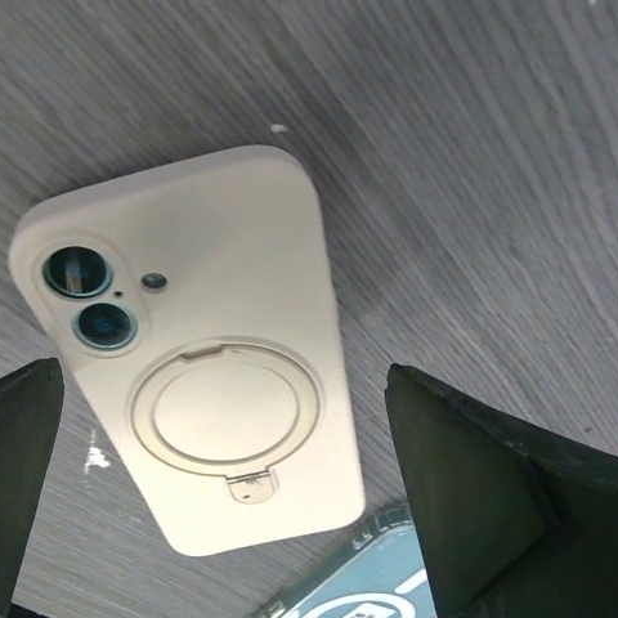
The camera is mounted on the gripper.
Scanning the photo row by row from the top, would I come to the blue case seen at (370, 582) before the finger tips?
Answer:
No.
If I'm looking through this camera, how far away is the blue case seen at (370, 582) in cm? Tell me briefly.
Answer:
24.0 cm, roughly.
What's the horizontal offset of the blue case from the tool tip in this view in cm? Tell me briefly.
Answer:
Roughly 6.3 cm to the right for the blue case.
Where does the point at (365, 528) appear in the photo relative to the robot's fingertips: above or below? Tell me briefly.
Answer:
In the photo, the point at (365, 528) is below the robot's fingertips.
